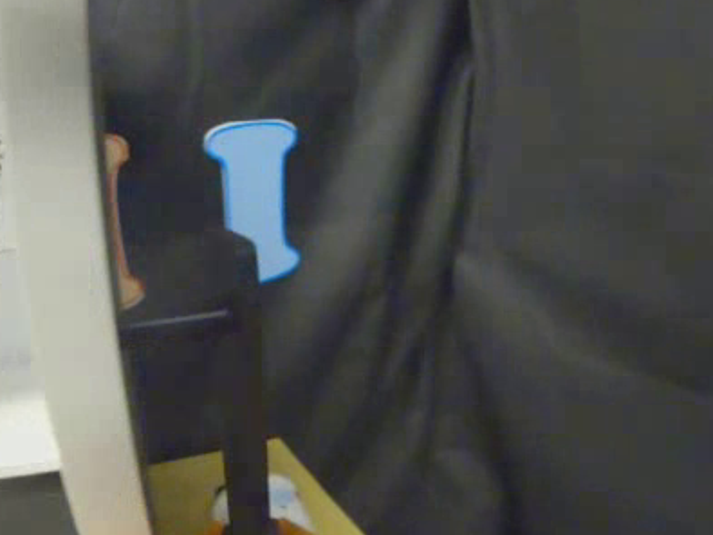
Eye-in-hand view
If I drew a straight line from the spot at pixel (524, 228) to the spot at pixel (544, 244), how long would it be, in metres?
0.059
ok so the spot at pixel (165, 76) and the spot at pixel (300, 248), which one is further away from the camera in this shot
spot at pixel (300, 248)
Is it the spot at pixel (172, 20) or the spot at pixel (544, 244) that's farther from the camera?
spot at pixel (544, 244)
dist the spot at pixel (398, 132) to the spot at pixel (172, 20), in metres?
0.480
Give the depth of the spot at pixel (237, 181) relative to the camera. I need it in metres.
1.041
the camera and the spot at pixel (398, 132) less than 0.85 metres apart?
nope
